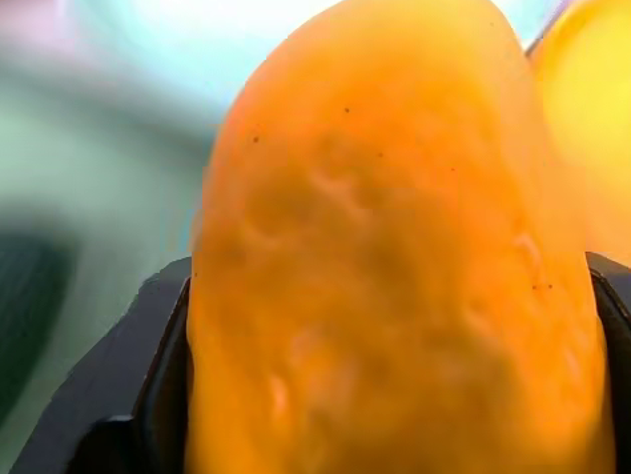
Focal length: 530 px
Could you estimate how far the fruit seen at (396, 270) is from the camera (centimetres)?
About 5.8 cm.

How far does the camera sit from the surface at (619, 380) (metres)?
About 0.068 m.

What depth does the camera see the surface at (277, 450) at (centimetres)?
About 5.8 cm.

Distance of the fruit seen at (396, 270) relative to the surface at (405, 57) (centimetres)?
About 2.7 cm.

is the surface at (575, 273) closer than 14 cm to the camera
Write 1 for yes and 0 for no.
1

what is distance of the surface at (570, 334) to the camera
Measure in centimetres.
About 6.3 cm.

